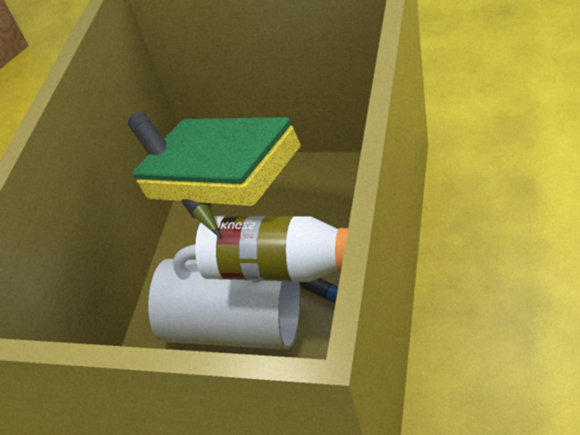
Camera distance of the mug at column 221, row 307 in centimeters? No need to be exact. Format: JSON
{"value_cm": 61}
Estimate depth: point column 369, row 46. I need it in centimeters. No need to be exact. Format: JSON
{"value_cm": 67}
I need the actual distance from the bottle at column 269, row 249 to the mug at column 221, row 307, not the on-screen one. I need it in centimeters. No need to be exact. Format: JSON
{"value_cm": 10}
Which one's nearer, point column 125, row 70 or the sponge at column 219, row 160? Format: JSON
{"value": "sponge at column 219, row 160"}
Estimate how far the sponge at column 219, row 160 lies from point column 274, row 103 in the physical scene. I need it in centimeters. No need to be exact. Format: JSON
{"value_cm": 23}
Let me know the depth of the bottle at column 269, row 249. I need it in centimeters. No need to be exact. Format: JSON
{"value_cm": 53}
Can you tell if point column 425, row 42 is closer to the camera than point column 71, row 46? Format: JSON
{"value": false}
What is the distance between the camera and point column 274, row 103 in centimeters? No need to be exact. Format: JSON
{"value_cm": 74}
